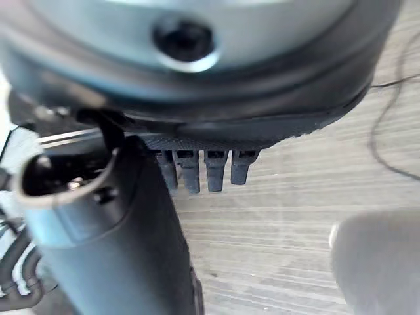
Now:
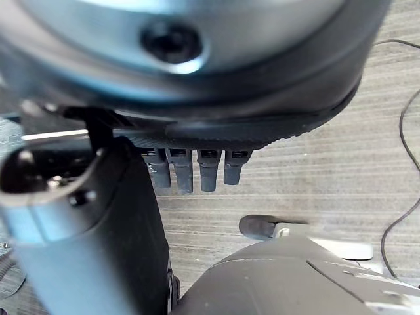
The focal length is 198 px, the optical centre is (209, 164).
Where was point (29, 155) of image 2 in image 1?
moved
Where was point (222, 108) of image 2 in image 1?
on the gripper
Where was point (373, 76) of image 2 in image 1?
hidden
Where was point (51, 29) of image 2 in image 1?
moved
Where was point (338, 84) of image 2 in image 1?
on the gripper
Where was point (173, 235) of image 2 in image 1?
hidden
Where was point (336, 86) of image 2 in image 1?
on the gripper
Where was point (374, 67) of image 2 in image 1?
hidden
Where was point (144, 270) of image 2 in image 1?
on the gripper
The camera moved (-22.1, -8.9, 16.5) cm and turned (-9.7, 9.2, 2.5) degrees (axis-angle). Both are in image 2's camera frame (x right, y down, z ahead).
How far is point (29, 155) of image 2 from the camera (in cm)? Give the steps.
Same point in image 1: it moved, so can't triangulate
Depth by eye ≈ 5.1 cm
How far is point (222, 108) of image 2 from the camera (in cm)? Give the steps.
Same point in image 1: it moves with the camera, so can't triangulate
Depth by eye ≈ 5.8 cm
